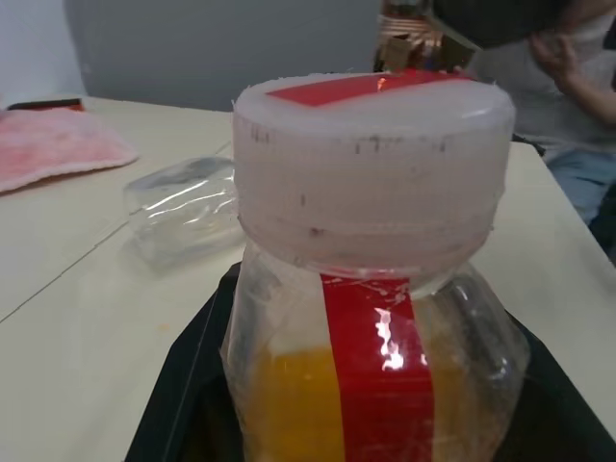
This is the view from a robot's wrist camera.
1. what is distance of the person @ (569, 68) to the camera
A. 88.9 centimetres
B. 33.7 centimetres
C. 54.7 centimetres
A.
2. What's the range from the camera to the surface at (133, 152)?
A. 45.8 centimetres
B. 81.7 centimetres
A.
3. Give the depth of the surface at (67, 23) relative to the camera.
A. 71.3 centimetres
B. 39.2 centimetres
A.
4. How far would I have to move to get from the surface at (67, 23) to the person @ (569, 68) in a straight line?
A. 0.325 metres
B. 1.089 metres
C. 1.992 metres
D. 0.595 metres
B.
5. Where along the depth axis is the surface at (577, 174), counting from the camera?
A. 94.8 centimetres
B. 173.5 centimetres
A.
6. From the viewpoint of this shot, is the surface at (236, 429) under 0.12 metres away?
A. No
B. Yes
B.
